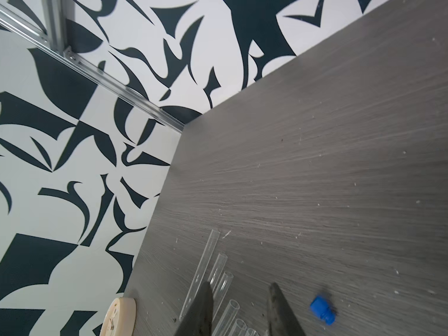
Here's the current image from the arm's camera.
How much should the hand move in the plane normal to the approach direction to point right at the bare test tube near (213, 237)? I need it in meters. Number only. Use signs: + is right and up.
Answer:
(-0.064, -0.174)
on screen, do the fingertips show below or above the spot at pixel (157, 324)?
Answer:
above
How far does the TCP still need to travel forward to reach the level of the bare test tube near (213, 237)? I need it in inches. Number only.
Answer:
8.9
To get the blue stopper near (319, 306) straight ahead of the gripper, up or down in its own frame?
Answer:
down
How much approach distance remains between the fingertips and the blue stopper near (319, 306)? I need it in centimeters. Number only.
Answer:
5.9
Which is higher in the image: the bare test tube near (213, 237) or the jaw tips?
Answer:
the bare test tube near (213, 237)
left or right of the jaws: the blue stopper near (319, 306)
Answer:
right
